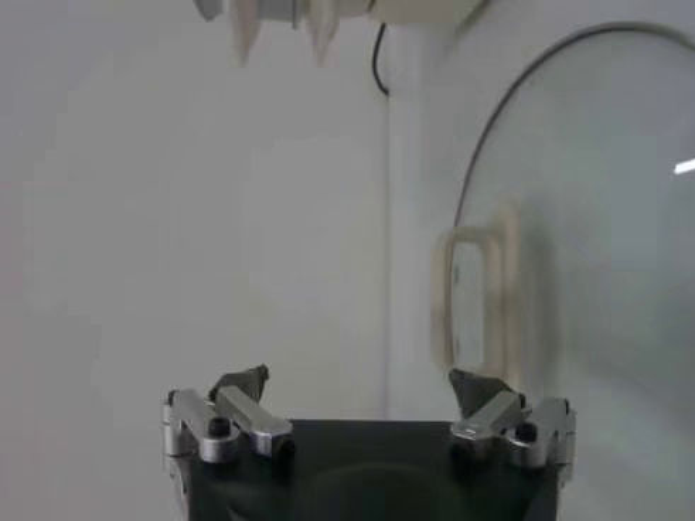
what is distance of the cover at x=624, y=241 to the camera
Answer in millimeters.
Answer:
214
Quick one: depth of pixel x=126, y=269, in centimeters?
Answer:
61.1
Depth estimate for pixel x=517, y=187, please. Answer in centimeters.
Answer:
30.3
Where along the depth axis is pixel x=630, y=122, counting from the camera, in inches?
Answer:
8.3
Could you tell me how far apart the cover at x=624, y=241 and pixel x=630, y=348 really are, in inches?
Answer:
1.9
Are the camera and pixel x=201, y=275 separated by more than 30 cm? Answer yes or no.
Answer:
yes
